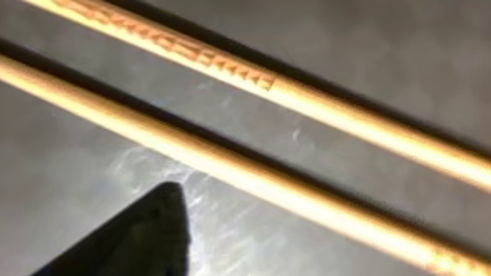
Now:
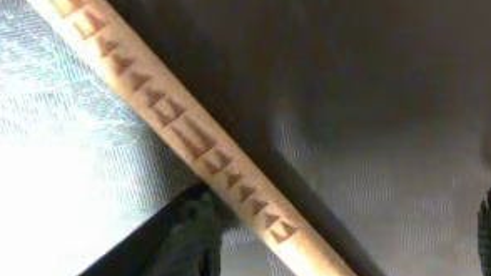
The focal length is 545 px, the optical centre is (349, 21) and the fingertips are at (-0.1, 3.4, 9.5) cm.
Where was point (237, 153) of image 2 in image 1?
[218, 51]
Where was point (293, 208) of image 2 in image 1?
[270, 71]
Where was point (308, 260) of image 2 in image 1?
[290, 93]
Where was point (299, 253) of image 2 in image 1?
[283, 92]
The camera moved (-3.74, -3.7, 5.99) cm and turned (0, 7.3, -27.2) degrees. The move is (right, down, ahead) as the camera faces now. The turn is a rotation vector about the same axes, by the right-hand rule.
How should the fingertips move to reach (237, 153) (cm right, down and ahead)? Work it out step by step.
Match in image 1: (218, 51)
Lens distortion: small
Corrected for the turn = (218, 51) rotated by (0, -7.3, 27.2) degrees = (145, -30)
Disparity in y = -30 − 153 = -183 px
Pixels from centre = -30 − 21 = -51 px
Depth = (focal length × move down − pixels from centre × move ahead) ÷ disparity = (545 × (-3.7) − (-51) × 5.99) ÷ (-183) = (-2016.5 − (-305.49)) ÷ (-183) = -1711.01 ÷ (-183) = 9.3 cm
Right of the camera = (x − centre x) × depth ÷ focal length = (237 − 349) × 9.3 ÷ 545 = -1.9 cm
Down from the camera = (y − centre y) × depth ÷ focal length = (153 − 21) × 9.3 ÷ 545 = 2.3 cm
From the fingertips = (right, down, depth) − fingertips = (-1.9, 2.3, 9.3) − (-0.1, 3.4, 9.5) = (-1.8, -1.1, -0.2) cm
Between the fingers? maybe
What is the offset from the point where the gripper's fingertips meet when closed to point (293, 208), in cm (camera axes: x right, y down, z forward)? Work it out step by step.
Match in image 1: (270, 71)
Lens distortion: small
Corrected for the turn = (270, 71) rotated by (0, -7.3, 27.2) degrees = (185, 13)
Disparity in y = 13 − 208 = -195 px
Pixels from centre = 13 − 21 = -8 px
Depth = (focal length × move down − pixels from centre × move ahead) ÷ disparity = (545 × (-3.7) − (-8) × 5.99) ÷ (-195) = (-2016.5 − (-47.92)) ÷ (-195) = -1968.58 ÷ (-195) = 10.1 cm
Right of the camera = (x − centre x) × depth ÷ focal length = (293 − 349) × 10.1 ÷ 545 = -1.0 cm
Down from the camera = (y − centre y) × depth ÷ focal length = (208 − 21) × 10.1 ÷ 545 = 3.5 cm
From the fingertips = (right, down, depth) − fingertips = (-1.0, 3.5, 10.1) − (-0.1, 3.4, 9.5) = (-0.9, 0.1, 0.6) cm
Between the fingers? yes
